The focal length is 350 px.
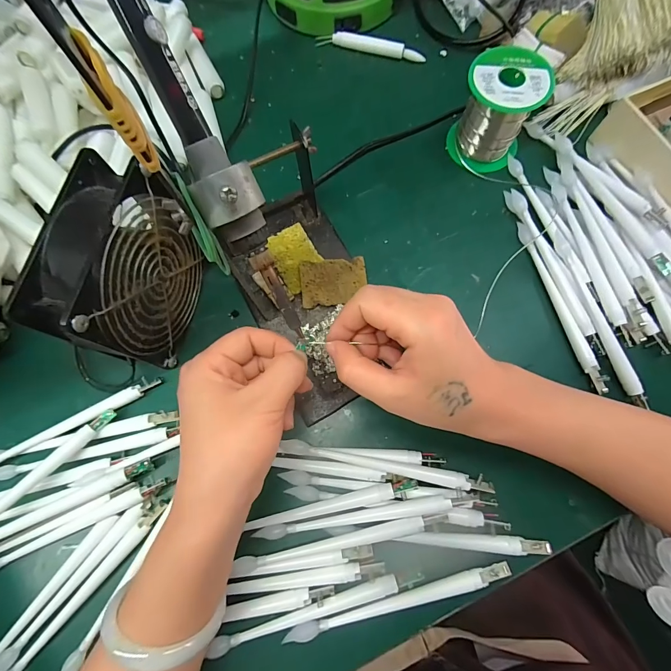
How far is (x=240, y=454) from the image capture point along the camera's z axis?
0.592ft

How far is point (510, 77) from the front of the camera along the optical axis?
282 millimetres

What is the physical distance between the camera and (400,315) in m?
0.186

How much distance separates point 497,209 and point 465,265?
0.217 ft

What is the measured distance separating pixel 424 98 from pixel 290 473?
38.9cm

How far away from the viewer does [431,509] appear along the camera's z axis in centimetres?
24.5

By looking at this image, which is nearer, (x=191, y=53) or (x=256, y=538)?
(x=256, y=538)

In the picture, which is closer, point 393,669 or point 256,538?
point 256,538

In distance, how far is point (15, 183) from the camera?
0.959ft

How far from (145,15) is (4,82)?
29.4cm

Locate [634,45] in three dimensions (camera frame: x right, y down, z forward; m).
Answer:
(0.257, -0.249, 0.300)

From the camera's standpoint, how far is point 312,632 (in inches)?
9.25

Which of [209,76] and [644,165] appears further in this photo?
[209,76]

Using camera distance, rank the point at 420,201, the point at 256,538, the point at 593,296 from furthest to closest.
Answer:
the point at 420,201, the point at 593,296, the point at 256,538

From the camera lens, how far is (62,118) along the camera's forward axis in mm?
312

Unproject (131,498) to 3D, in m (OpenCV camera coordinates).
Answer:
(-0.155, 0.123, 0.263)

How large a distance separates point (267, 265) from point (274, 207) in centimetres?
15.8

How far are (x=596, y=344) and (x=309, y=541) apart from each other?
27.4cm

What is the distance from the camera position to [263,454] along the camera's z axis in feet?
0.621

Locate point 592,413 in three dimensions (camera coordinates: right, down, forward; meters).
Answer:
(0.166, 0.050, 0.225)

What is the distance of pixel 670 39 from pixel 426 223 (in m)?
0.256

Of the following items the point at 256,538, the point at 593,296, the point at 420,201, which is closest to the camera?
the point at 256,538

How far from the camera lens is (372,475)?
26.2 cm
